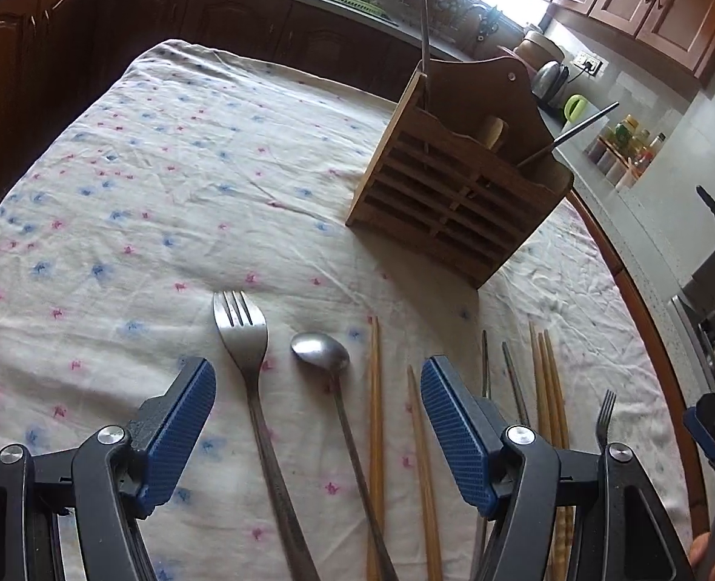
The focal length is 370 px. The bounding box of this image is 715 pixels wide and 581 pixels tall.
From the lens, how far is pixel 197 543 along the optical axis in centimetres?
13.0

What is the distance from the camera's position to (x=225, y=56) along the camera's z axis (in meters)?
0.43

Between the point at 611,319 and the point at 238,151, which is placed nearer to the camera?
the point at 238,151

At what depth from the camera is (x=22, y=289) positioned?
0.15 metres

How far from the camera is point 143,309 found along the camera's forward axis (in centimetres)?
18.6

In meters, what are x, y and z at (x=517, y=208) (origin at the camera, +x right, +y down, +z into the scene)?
(0.130, -0.063, 0.277)

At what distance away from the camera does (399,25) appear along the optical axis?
1.12 m

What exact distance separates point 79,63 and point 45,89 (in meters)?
0.22

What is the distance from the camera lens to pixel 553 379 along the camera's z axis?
0.31 meters

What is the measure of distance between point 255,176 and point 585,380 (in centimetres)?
38.4

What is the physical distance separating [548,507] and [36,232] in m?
0.28

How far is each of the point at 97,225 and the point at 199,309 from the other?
9.5 cm

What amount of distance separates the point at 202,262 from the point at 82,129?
0.19 meters

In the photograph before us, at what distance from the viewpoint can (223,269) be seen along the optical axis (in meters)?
0.23

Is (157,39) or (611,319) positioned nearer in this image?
(611,319)

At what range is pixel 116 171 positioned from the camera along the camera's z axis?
23.4cm

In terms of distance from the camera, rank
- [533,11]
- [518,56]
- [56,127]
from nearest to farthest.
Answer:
[56,127] → [518,56] → [533,11]

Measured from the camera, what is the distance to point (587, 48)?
1.26 metres

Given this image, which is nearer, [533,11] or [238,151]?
[238,151]

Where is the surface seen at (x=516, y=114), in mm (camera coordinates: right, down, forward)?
(142, -148, 278)

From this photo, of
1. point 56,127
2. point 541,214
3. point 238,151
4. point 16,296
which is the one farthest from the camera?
point 56,127

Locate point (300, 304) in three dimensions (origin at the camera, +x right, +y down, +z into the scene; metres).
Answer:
(-0.036, 0.009, 0.240)

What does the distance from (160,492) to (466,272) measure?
308 mm
